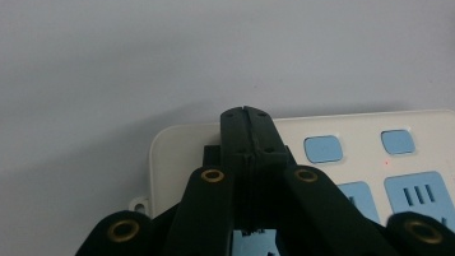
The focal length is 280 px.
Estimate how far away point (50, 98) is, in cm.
13.3
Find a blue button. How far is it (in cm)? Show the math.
Pixel: (323, 147)
Opposite edges: (322, 136), (324, 162)
Size in pixels = √((324 − 322)² + (162 − 136)²) = 26 px
Real size ≈ 1.2 cm
Depth = focal length × real size ÷ size in pixels = 280 × 1.2 ÷ 26 = 12.9 cm
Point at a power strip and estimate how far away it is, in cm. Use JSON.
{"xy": [399, 158], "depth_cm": 12.8}
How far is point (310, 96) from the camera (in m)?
0.168
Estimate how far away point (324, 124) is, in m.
0.126
